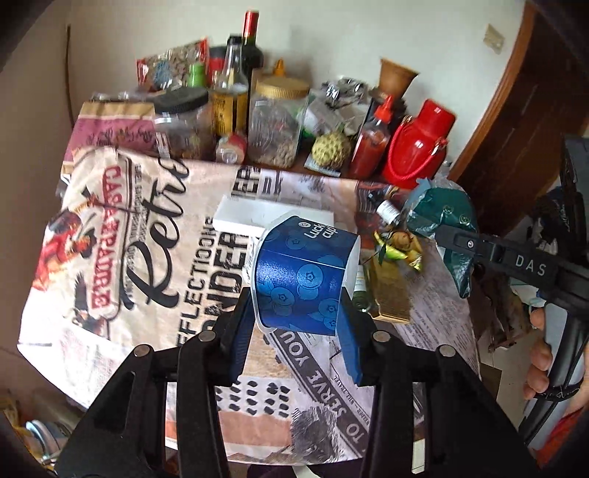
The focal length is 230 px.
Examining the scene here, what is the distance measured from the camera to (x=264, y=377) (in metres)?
0.207

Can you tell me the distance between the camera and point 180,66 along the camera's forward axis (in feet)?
1.419

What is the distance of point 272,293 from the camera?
104 mm

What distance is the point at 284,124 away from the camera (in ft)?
1.133

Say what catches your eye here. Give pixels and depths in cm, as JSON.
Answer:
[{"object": "small dropper bottle", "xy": [387, 210], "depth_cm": 35.8}, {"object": "blue paper cup", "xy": [306, 279], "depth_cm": 10.3}, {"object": "white box", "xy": [239, 217], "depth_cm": 28.1}, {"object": "red jug", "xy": [416, 147], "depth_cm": 32.8}, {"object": "crumpled yellow wrapper", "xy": [399, 245], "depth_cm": 32.3}]

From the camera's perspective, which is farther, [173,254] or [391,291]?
[173,254]

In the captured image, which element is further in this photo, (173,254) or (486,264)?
(173,254)

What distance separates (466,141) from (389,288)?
0.781 m

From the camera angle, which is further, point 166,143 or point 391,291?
point 166,143

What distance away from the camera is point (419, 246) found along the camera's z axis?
0.323 m

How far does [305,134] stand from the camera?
1.491 ft

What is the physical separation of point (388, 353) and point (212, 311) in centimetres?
22.3

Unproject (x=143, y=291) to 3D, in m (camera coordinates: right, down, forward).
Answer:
(-0.194, 0.070, 0.236)

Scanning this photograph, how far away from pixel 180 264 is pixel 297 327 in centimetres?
21.4

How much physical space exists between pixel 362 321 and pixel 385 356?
2.2 cm

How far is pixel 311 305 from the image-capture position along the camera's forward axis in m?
0.106

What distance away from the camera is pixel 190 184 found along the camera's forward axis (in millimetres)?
349

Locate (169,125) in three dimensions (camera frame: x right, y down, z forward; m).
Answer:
(-0.190, -0.169, 0.274)
